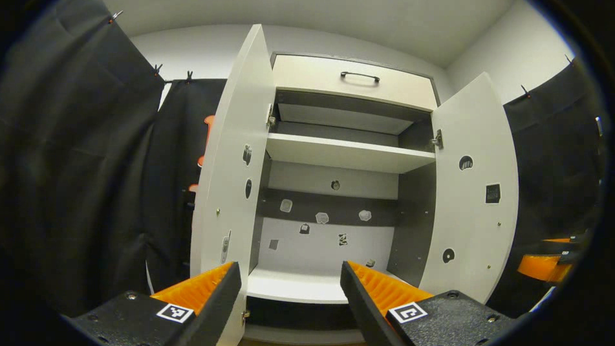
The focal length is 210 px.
* **the white shoe cabinet at (333, 154) depth from viewpoint (millimeters):** 592
* **point (172, 141) depth from viewpoint (millimeters):** 866
* **the black handle at (360, 74) depth from viewpoint (millimeters):** 539
* **point (431, 158) depth from viewpoint (millimeters):** 513
* **point (439, 266) depth from viewpoint (millimeters):** 391
* **point (353, 163) depth from viewpoint (millimeters):** 677
* **point (140, 270) depth (from camera) (millimeters):** 655
